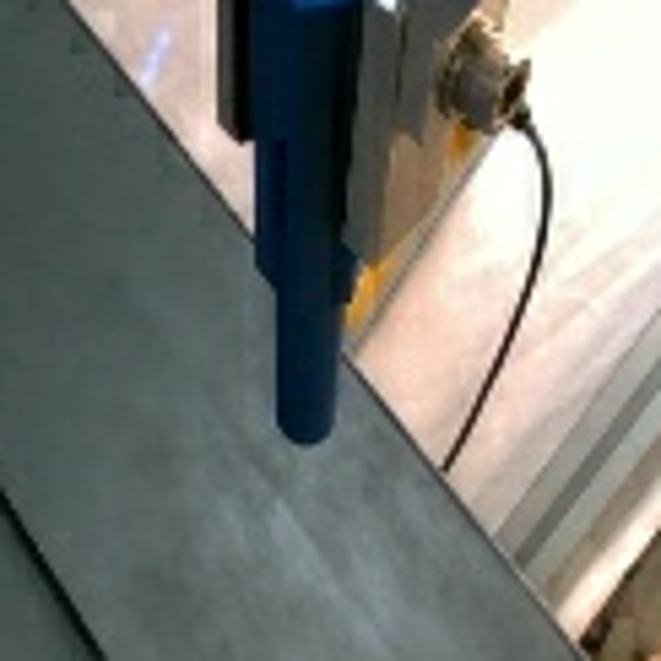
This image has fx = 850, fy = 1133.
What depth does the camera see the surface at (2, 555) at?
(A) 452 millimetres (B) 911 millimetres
A

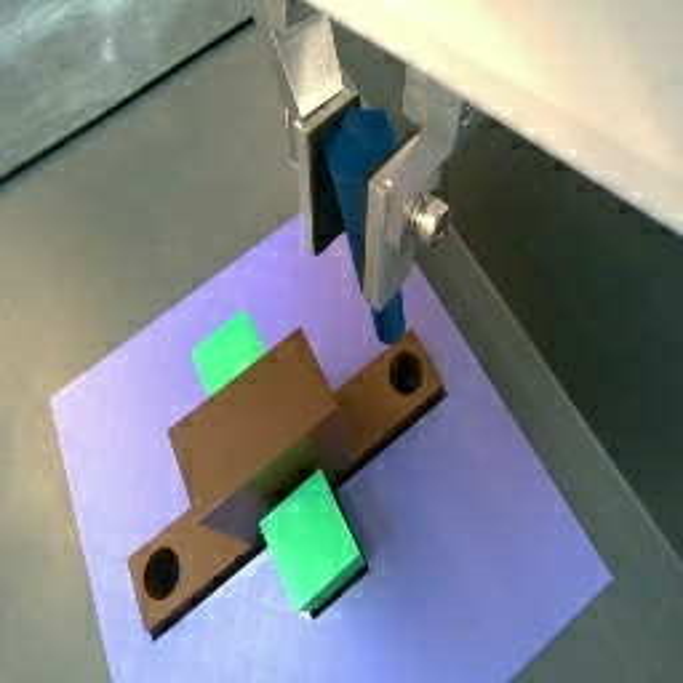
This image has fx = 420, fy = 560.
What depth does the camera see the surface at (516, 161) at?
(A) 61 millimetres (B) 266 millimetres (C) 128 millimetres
B

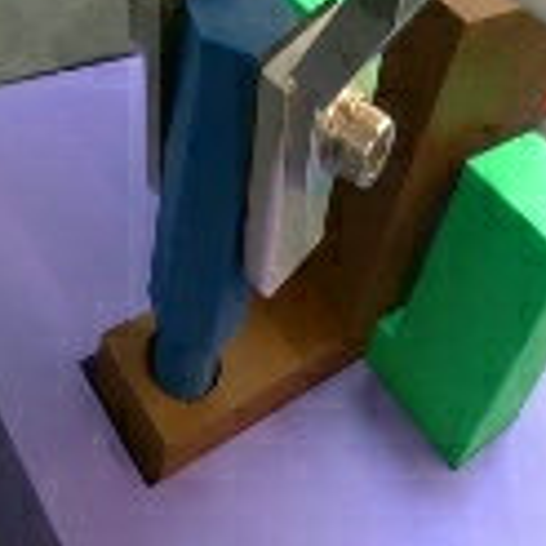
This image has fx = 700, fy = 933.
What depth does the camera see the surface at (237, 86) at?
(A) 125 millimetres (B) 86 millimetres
A

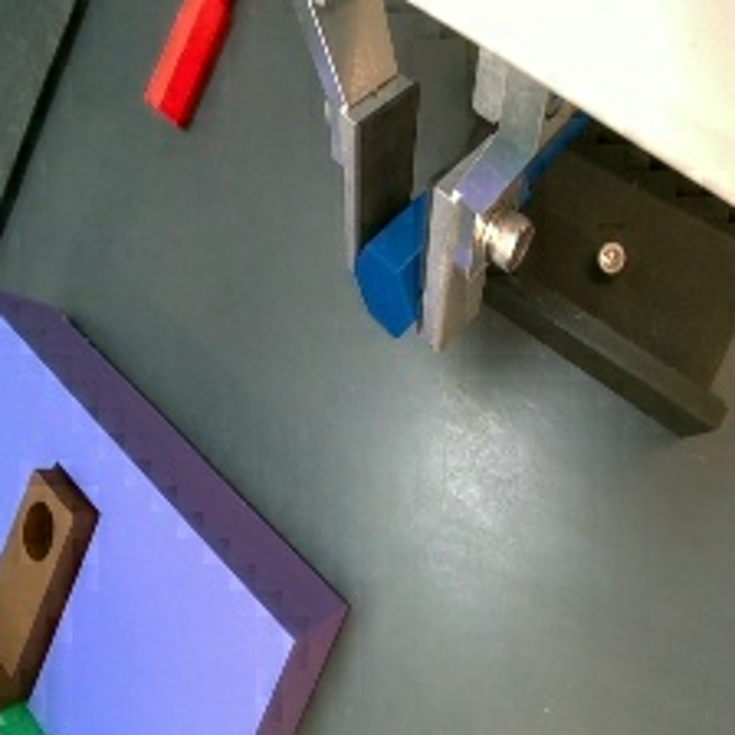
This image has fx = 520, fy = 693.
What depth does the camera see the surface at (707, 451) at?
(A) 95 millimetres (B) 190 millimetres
B

